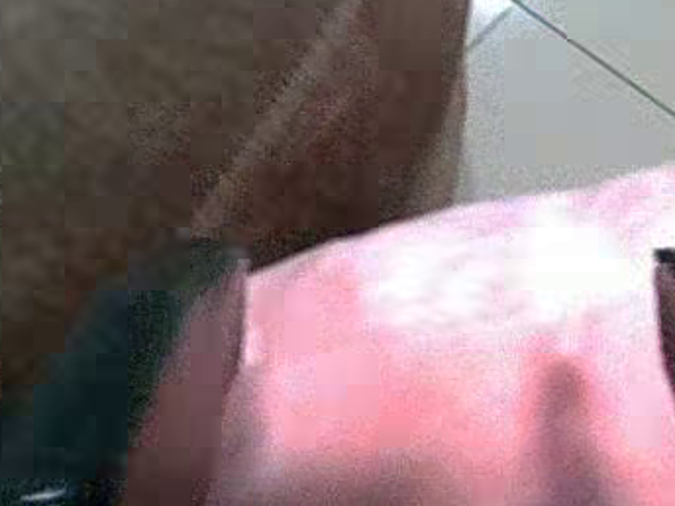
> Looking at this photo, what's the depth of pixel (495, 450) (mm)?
approx. 138 millimeters
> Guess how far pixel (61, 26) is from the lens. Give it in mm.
approx. 180 millimeters
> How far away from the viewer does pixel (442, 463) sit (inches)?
approx. 5.4 inches
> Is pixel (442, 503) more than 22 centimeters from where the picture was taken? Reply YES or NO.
NO
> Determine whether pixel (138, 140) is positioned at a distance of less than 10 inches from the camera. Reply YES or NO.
YES
